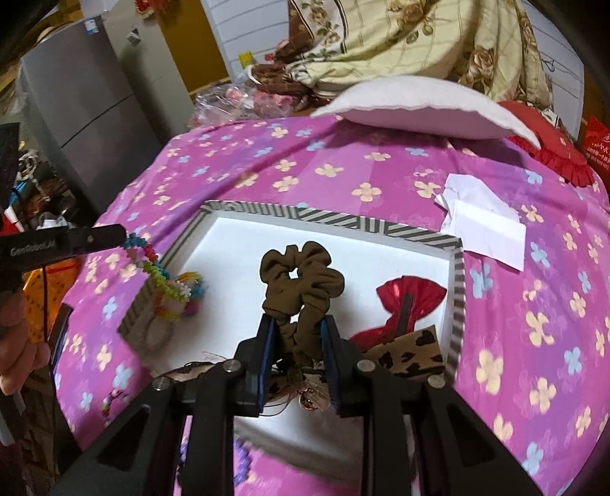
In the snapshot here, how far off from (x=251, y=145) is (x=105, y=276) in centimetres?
43.6

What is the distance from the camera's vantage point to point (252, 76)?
655 millimetres

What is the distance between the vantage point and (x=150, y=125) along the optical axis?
106.1cm

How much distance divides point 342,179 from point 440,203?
152mm

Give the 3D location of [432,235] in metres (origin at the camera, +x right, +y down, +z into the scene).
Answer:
(0.136, -0.025, 0.201)

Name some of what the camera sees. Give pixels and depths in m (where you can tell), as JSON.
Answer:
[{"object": "multicolour beaded strand", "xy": [153, 263]}, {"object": "brown fabric scrunchie", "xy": [301, 278], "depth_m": 0.122}]

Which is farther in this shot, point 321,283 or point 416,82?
point 416,82

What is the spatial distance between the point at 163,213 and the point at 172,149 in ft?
1.097

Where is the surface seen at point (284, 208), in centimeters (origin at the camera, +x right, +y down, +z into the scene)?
(-1.1, -6.2, 27.0)

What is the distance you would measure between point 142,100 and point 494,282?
1.911 meters

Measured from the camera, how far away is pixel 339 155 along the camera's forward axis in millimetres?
383

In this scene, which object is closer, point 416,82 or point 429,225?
point 429,225

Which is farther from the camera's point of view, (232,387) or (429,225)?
(429,225)

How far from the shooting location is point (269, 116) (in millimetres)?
676

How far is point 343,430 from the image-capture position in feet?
0.489

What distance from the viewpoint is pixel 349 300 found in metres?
0.218

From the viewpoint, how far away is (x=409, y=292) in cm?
19.1

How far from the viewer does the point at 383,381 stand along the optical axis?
6.7 centimetres
